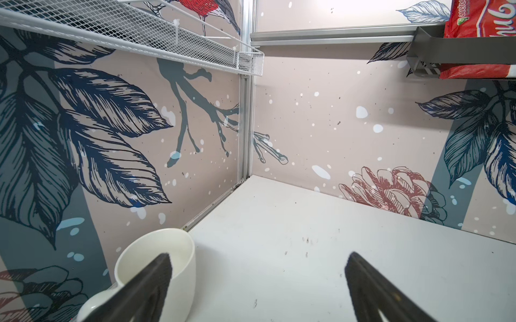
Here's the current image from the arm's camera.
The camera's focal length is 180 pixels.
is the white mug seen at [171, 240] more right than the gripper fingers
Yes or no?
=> no
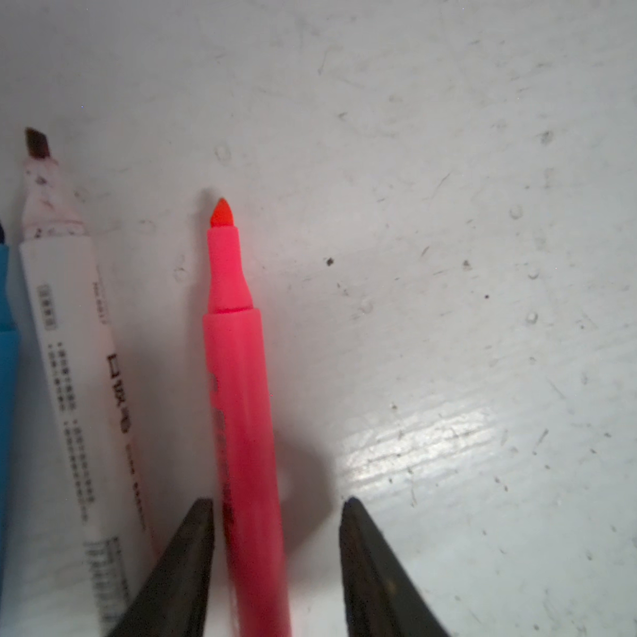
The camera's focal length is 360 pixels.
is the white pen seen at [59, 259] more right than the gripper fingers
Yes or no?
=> no
